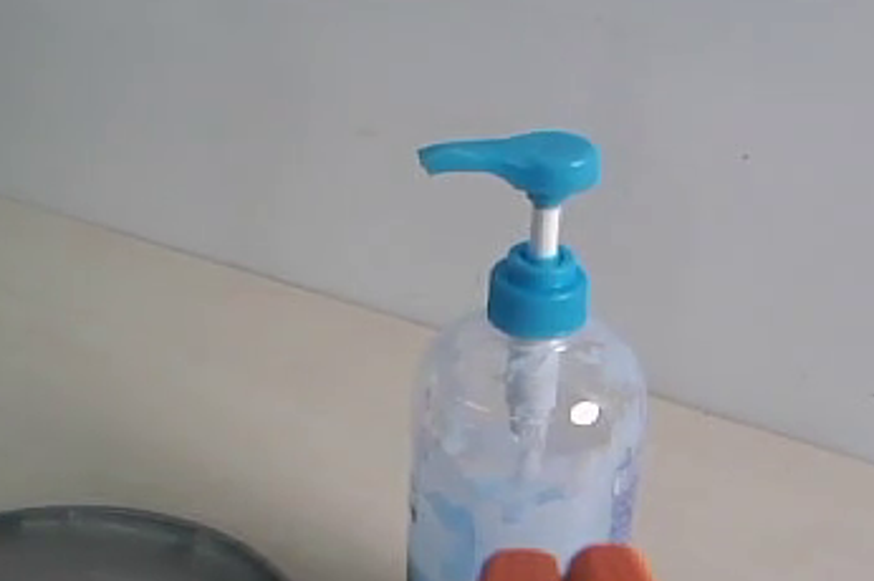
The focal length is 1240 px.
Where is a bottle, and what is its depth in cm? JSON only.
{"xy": [531, 390], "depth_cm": 43.3}
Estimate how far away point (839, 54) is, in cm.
62.2
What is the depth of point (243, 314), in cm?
82.9
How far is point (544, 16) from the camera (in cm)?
68.8
